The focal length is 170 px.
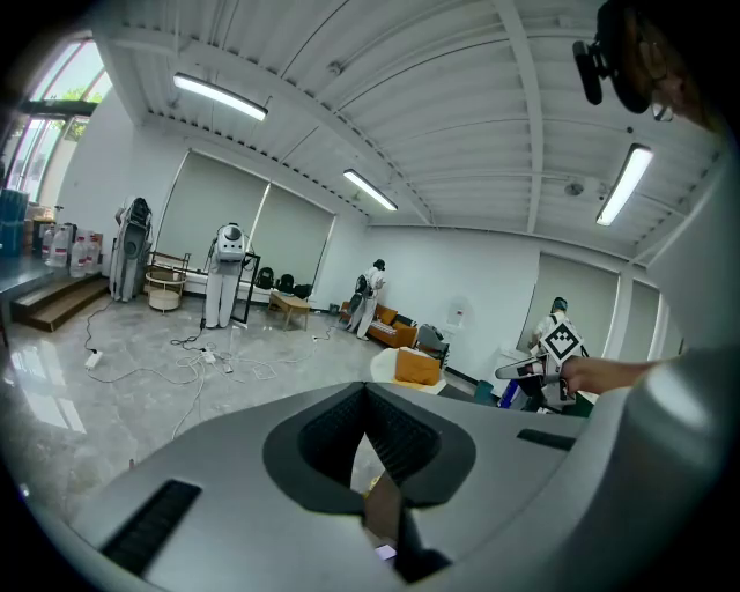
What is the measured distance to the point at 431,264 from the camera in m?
3.525

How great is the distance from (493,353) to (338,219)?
447.9 centimetres

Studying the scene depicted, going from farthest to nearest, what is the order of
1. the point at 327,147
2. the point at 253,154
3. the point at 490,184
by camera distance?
1. the point at 253,154
2. the point at 327,147
3. the point at 490,184

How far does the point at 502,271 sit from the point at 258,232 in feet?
15.637

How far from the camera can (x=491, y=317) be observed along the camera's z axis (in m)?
2.651

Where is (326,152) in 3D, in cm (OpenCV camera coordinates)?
(-64.5, -226.1, 226.3)

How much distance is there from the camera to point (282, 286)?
374.7 centimetres

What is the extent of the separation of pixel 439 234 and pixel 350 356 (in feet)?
9.961

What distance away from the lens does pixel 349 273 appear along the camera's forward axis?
4.902 metres

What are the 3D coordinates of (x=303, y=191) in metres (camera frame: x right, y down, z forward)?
(-1.427, -2.312, 3.431)

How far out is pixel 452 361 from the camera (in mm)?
2979

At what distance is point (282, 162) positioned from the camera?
2.734m

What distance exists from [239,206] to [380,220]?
3.350 meters

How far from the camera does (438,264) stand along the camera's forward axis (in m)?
3.422

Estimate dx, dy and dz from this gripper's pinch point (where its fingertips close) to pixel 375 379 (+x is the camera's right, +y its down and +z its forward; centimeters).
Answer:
(7.0, 80.0, 152.5)

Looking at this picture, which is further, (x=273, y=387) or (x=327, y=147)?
(x=327, y=147)

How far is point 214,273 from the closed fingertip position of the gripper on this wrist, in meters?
2.496

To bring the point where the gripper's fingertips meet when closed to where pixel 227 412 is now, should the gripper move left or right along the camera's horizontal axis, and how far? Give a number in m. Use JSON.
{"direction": "left", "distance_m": 1.005}

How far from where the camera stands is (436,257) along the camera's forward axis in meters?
3.472

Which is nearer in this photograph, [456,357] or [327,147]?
[327,147]

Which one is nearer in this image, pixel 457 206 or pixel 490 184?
pixel 490 184

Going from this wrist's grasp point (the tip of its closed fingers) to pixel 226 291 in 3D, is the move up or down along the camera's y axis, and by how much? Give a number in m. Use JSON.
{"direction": "up", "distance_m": 0.087}

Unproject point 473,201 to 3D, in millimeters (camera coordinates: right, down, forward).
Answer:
(1758, -1543, 2425)

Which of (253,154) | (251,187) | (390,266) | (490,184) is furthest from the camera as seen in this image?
(390,266)

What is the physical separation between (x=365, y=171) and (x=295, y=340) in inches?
116.86

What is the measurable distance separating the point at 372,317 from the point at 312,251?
7.180 ft

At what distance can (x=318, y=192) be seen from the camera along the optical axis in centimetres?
365.2
